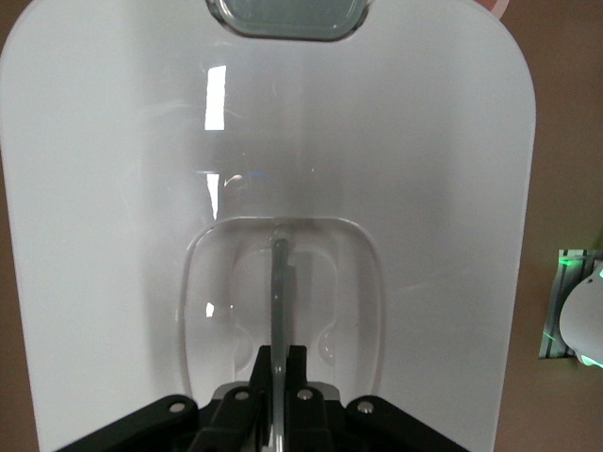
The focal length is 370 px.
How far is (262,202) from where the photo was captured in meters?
0.157

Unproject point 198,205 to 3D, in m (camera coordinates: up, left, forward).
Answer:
(0.010, 0.046, 0.157)

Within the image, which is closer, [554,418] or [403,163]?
[403,163]

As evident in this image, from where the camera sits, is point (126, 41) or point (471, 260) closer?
point (126, 41)

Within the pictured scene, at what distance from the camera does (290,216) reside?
158 mm

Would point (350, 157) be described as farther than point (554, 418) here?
No

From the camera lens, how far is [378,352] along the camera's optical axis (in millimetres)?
170

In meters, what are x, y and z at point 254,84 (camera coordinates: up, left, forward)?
(0.058, 0.020, 0.146)

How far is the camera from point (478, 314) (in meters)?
0.171

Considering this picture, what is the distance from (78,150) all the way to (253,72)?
0.077 meters

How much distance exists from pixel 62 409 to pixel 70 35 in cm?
15.8

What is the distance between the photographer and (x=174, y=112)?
0.149 m

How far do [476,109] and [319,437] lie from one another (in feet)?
0.446

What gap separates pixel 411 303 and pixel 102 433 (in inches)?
5.00

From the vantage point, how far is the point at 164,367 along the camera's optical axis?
167 mm

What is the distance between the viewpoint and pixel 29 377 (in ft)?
0.523

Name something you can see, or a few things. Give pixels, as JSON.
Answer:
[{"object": "thin clear handle", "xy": [281, 283]}]

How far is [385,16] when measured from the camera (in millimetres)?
143
